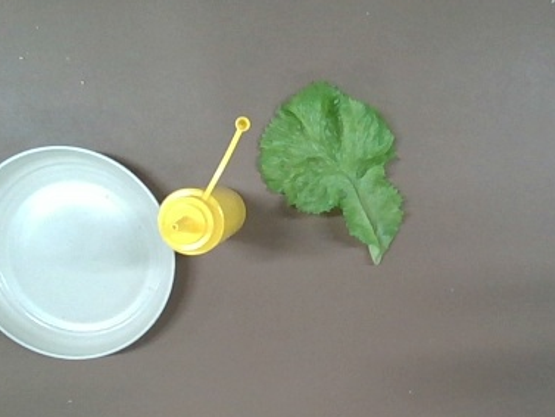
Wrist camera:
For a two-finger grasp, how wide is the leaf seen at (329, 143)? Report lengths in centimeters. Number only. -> 14
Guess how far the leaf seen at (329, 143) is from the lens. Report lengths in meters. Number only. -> 0.51
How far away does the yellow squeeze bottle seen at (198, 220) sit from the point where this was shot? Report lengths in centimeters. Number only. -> 40
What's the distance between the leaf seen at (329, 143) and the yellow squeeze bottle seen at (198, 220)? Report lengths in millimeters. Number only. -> 171
